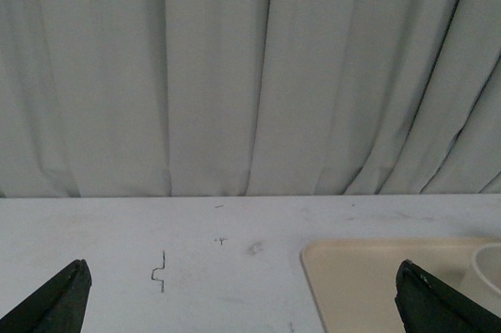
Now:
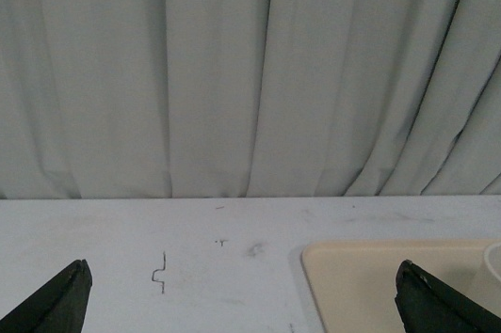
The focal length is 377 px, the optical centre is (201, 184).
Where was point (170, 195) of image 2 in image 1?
[170, 193]
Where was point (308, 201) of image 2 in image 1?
[307, 200]
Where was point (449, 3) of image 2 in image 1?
[450, 1]
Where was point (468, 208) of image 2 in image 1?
[467, 207]
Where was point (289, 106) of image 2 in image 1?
[289, 105]
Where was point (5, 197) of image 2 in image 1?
[4, 195]
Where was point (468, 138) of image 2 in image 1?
[468, 137]
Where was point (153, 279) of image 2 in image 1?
[153, 278]
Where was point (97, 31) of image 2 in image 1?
[96, 29]
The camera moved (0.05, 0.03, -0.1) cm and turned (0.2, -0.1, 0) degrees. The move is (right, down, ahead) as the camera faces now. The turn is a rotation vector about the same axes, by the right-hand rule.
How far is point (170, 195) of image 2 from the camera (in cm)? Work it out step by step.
In image 1: (170, 193)
Lens distortion: small
With the camera's turn undone = (170, 193) rotated by (-0.2, 0.1, 0) degrees = (171, 194)
Parallax in x = 171 - 170 = 1 px, too small to triangulate
Estimated depth ≈ 59.8 cm
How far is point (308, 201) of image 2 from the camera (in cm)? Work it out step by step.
In image 1: (307, 200)
Lens distortion: small
With the camera's turn undone = (307, 200) rotated by (-0.2, 0.1, 0) degrees = (308, 201)
Parallax in x = 308 - 308 = 0 px, too small to triangulate
Estimated depth ≈ 60.3 cm
